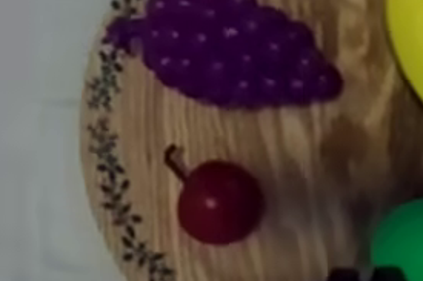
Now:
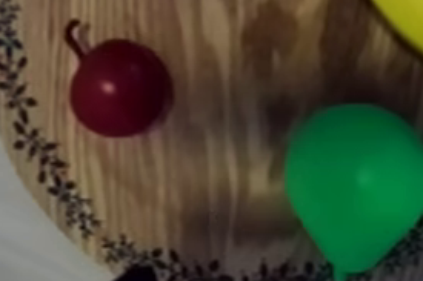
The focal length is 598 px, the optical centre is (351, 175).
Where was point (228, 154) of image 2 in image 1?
[318, 250]
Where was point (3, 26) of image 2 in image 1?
[104, 154]
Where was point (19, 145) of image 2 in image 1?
[128, 257]
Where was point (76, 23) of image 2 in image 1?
[173, 148]
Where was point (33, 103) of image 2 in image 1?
[138, 220]
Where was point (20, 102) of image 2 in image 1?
[126, 219]
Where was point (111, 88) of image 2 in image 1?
[213, 203]
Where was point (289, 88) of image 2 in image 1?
[366, 189]
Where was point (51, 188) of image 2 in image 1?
out of view
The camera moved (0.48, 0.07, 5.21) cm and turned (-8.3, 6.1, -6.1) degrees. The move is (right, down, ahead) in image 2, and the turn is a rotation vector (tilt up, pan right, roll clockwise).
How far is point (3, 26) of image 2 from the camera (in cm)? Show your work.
Match in image 1: (104, 154)
Lens distortion: too large to triangulate
Depth by eye ≈ 30.2 cm
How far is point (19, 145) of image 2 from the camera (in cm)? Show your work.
Match in image 1: (128, 257)
Lens distortion: too large to triangulate
Depth by eye ≈ 32.1 cm
